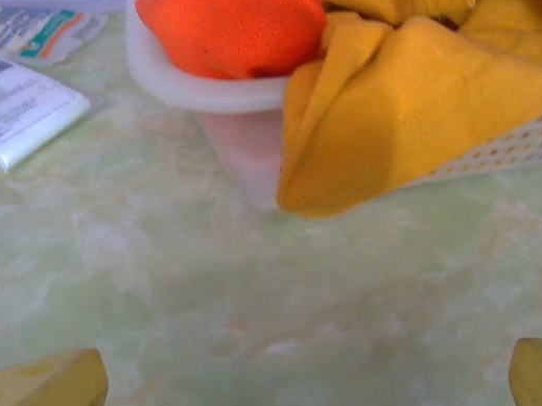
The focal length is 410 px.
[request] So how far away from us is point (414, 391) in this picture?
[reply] Approximately 166 mm
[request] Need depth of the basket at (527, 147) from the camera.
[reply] Approximately 224 mm
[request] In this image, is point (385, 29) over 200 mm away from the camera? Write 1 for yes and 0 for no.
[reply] 0
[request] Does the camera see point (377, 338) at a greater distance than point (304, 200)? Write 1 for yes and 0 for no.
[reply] 1
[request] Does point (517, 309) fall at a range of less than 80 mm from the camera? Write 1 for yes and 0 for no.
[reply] 0
